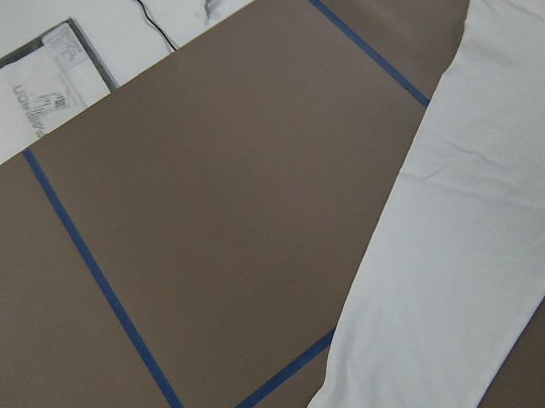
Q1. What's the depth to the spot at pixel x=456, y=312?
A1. 0.440 meters.

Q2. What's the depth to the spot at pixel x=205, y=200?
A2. 0.520 meters.

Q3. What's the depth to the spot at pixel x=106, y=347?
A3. 0.473 meters.

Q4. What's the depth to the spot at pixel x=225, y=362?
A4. 0.452 meters.

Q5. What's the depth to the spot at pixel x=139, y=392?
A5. 0.452 meters.

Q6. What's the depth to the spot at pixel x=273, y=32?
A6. 0.598 meters.

